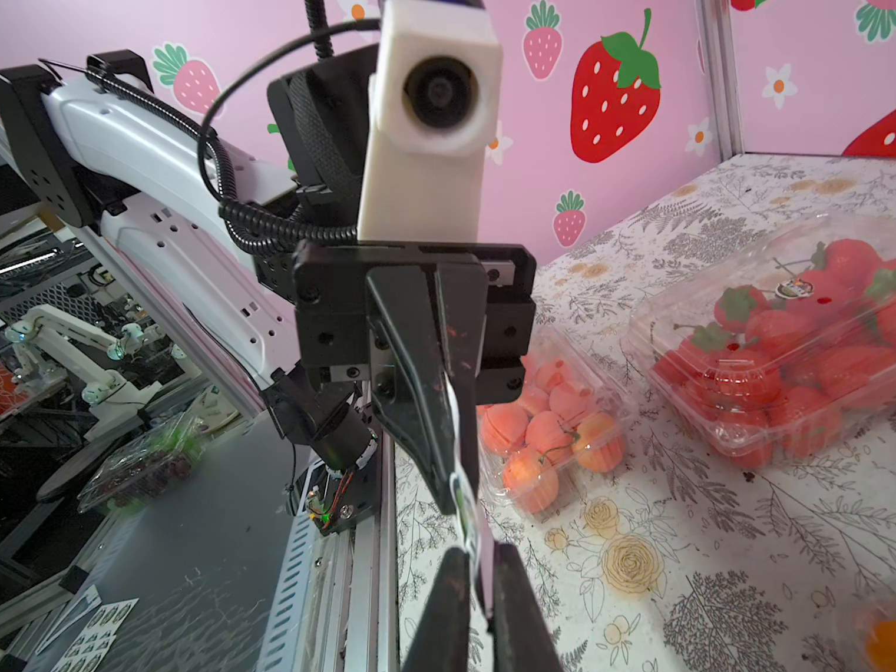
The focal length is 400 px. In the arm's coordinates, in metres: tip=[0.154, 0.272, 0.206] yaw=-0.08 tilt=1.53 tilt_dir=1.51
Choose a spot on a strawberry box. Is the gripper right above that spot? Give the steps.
Strawberry box: at (839, 320)
Going straight down, the gripper lands at: (479, 572)
Offset right in the image ≈ 0.215 m
Offset up in the image ≈ 0.186 m
Image right, in the arm's axes = (cos(yaw), sin(yaw)) = (cos(-0.08), sin(-0.08)) = (0.997, -0.080)
Image up, in the arm's axes = (-sin(yaw), cos(yaw)) = (0.080, 0.997)
Move = offset right · image right + offset up · image up = 0.215 · (0.997, -0.080) + 0.186 · (0.080, 0.997) = (0.229, 0.168) m
Target = tip + move = (0.154, 0.272) + (0.229, 0.168) = (0.383, 0.440) m
Distance to move = √(0.229² + 0.168²) = 0.284 m
Lined up (within 0.02 m)? 0.284 ≥ 0.02, so no
